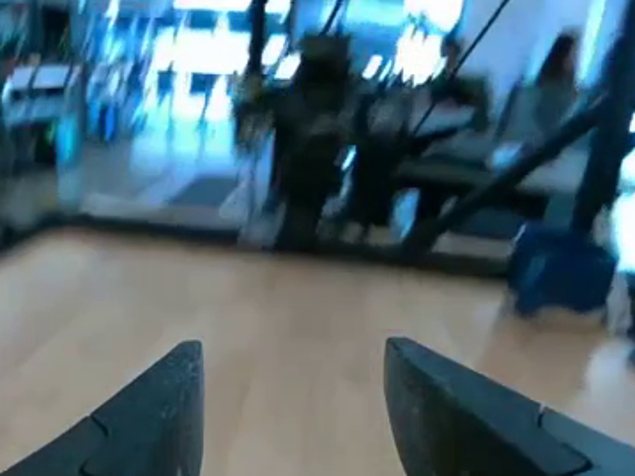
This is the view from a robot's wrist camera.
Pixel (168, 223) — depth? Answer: About 3 ft
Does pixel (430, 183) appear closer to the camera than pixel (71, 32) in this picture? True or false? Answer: True
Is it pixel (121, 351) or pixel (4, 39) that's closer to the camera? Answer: Pixel (121, 351)
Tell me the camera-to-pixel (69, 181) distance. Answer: About 12 ft
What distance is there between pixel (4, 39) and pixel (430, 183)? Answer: About 11 ft
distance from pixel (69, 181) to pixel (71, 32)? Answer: About 3 ft
